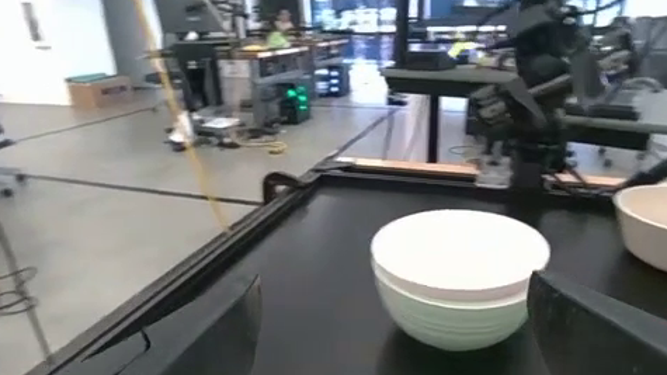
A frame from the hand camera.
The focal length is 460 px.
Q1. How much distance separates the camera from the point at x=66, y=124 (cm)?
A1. approximately 556 cm

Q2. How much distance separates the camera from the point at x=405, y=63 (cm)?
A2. approximately 134 cm

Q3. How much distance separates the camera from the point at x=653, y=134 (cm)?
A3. approximately 94 cm

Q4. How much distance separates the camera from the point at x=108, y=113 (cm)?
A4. approximately 599 cm

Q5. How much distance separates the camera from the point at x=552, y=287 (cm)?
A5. approximately 9 cm

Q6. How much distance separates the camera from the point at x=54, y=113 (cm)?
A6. approximately 603 cm

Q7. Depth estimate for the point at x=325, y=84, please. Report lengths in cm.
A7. approximately 599 cm

